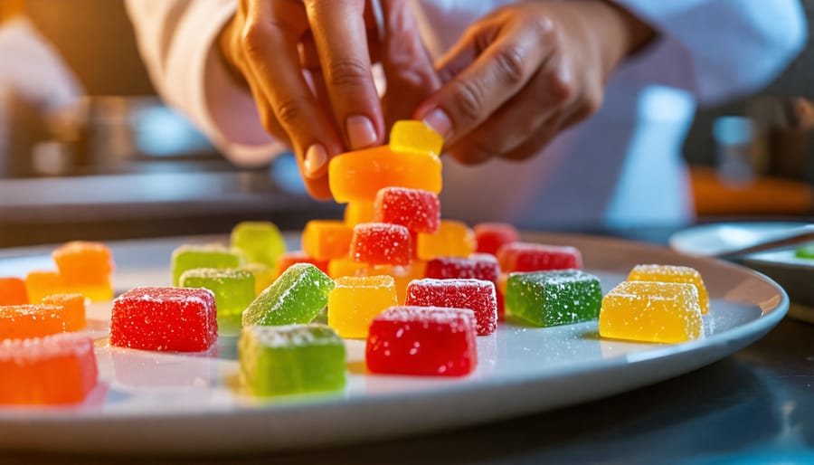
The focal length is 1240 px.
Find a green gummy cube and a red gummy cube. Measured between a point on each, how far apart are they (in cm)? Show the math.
Green gummy cube: pixel (291, 359), depth ≈ 37.3 cm
Red gummy cube: pixel (422, 342), depth ≈ 39.9 cm
Difference in the image plane ≈ 4.0 cm
Depth difference = 39.9 - 37.3 = 2.6 cm
Total distance = sqrt(difference in the image plane^2 + depth difference^2) = sqrt(4.0^2 + 2.6^2) = 4.8 cm
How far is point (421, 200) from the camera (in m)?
0.54
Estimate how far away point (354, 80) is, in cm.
55.3
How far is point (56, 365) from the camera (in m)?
0.37
